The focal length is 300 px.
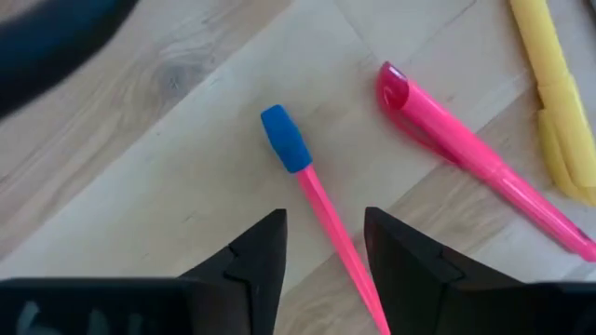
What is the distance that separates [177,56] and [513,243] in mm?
167

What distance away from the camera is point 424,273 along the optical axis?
0.07m

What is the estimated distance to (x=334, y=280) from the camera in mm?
133

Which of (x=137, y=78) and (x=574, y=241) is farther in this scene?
(x=574, y=241)

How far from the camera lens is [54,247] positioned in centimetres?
11.6

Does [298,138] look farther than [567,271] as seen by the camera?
No

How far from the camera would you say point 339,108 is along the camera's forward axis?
11.9 centimetres

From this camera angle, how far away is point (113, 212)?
0.382 ft

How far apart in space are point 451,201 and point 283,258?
8.3 cm

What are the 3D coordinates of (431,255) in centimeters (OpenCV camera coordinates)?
(3.0, 2.0, 6.9)

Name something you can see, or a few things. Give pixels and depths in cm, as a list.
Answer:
- pink pencil (320,209): 12.1 cm

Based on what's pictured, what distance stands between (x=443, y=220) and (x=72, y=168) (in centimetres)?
15.3

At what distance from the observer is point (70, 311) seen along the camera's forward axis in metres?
0.04

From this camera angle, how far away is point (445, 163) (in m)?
0.13

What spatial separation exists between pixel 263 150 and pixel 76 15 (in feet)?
0.26

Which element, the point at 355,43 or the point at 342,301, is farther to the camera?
the point at 342,301

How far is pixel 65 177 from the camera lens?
0.367 feet

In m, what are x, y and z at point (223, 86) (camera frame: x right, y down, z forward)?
(-0.029, -0.032, 0.112)
